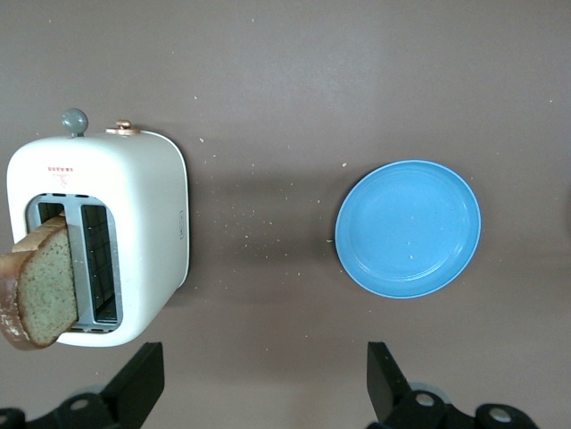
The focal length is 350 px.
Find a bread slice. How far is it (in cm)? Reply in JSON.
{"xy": [38, 303], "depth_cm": 30.7}
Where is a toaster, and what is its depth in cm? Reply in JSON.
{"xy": [118, 180], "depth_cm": 32.5}
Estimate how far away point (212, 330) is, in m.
0.547
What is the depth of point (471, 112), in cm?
45.2
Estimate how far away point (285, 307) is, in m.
0.534
